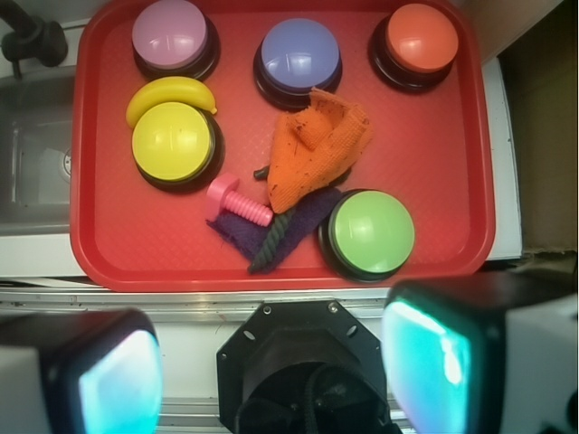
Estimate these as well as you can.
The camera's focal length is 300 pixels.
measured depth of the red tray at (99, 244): 287 millimetres
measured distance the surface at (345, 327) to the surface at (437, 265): 113 millimetres
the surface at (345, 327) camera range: 267 millimetres
